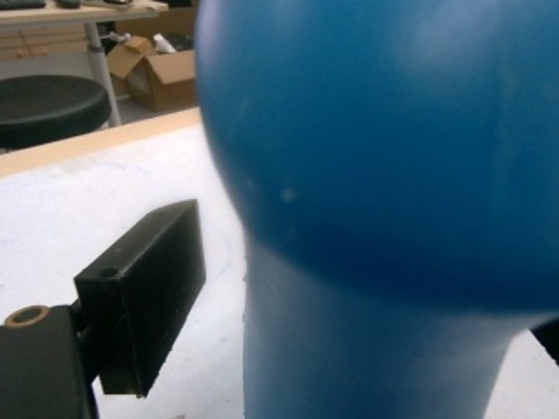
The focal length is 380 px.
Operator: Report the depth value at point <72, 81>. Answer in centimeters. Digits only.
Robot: 99.3
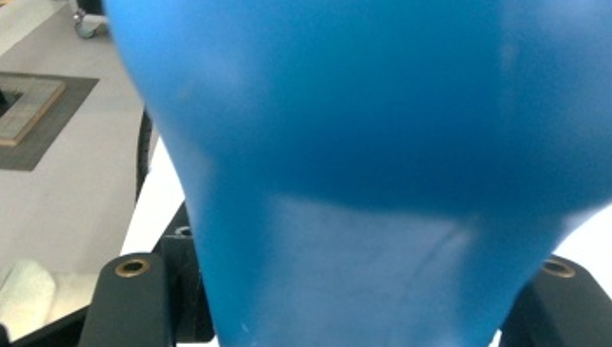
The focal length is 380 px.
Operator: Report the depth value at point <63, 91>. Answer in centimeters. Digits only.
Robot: 154.1
